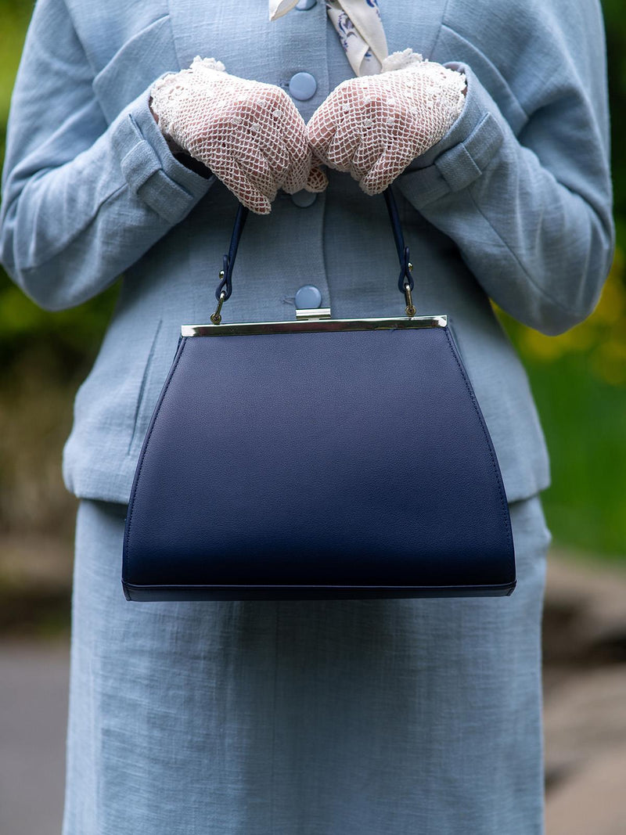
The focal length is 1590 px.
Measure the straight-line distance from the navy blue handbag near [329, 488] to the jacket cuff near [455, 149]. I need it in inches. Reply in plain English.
About 10.1 inches apart.
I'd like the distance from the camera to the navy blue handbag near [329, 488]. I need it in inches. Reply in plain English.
About 39.5 inches.
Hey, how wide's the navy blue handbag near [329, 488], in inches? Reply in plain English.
It measures about 9.9 inches.
